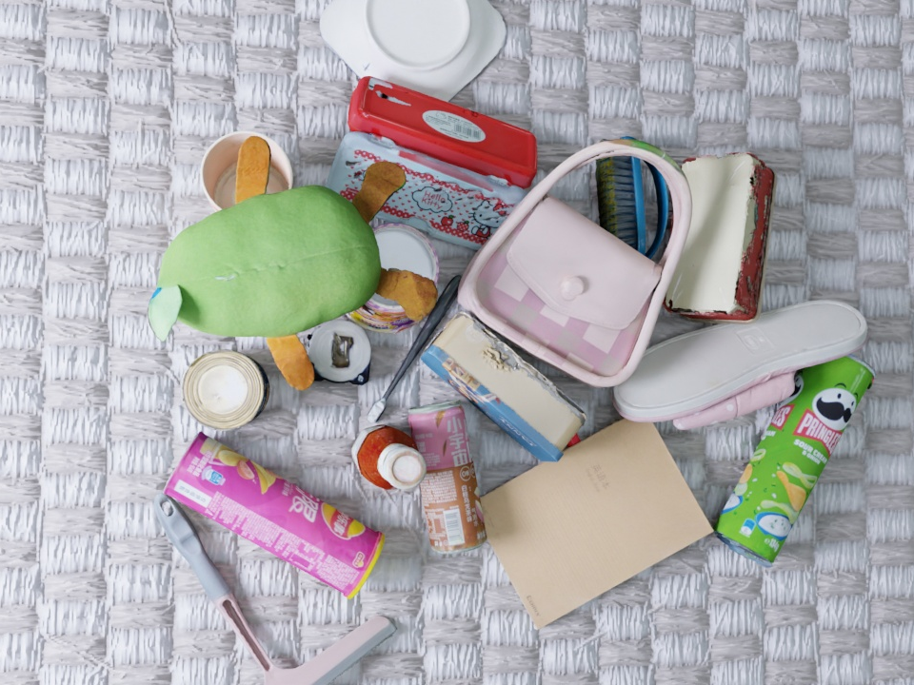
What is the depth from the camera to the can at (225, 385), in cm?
83.1
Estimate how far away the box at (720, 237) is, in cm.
90.2
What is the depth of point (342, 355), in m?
0.870
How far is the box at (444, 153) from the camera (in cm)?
89.9
